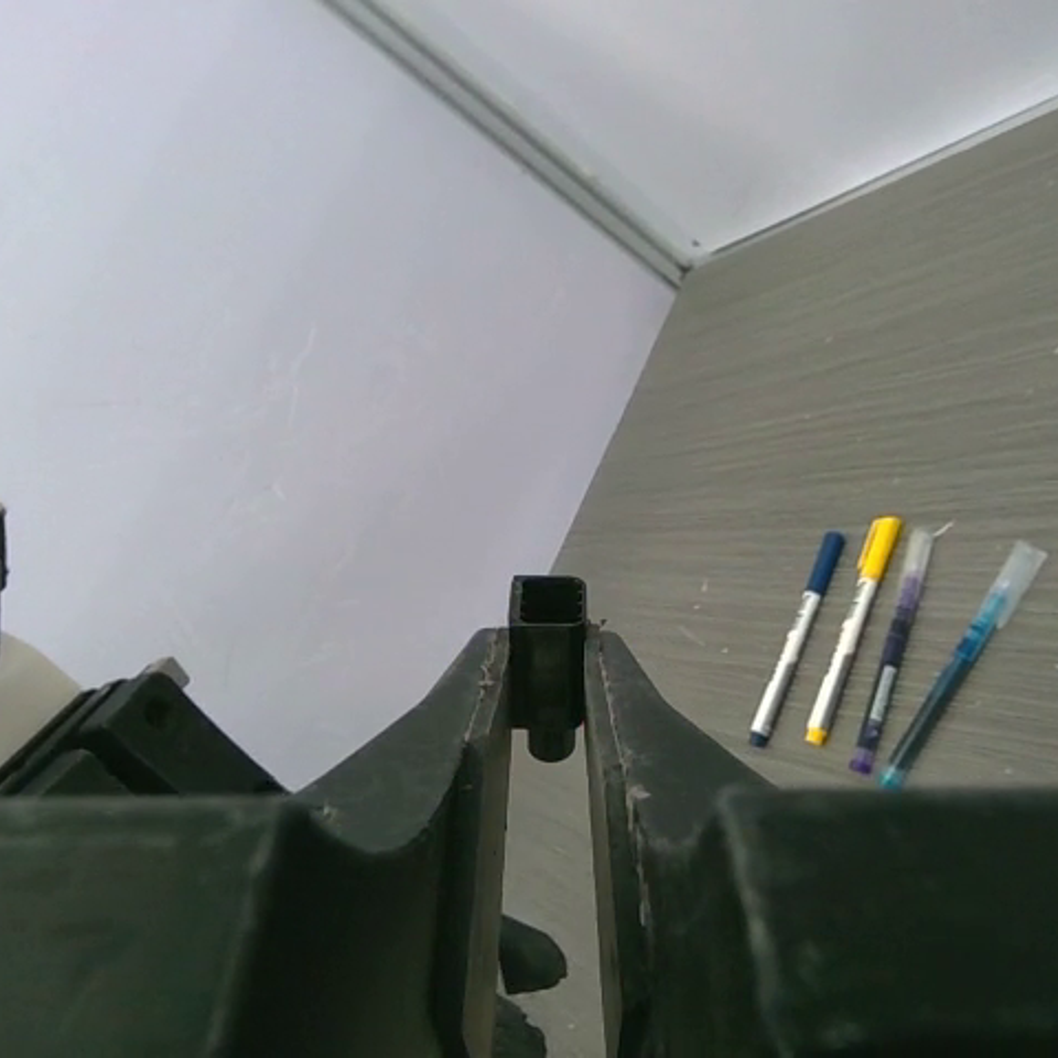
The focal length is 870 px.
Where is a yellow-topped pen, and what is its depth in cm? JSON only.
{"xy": [882, 538], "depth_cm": 49.9}
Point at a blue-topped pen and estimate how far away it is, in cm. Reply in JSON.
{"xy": [834, 541], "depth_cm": 53.5}
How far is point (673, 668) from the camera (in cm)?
61.5
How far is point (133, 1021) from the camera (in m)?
0.029
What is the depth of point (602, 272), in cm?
94.1
